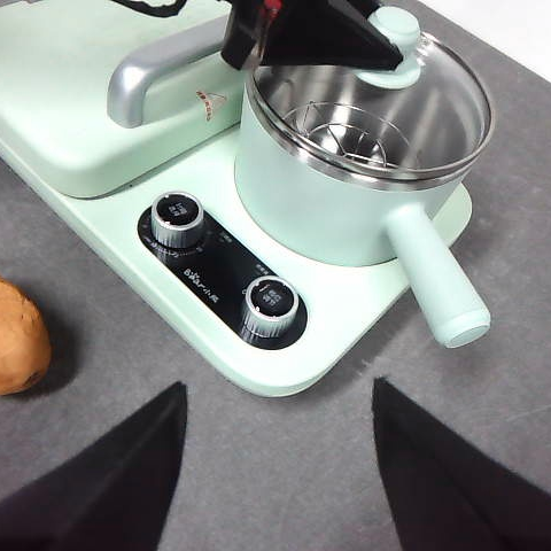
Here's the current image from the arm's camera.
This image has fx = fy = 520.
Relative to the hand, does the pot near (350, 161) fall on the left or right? right
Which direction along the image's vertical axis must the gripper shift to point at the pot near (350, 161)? up
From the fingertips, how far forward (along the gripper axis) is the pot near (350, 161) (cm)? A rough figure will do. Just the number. 18
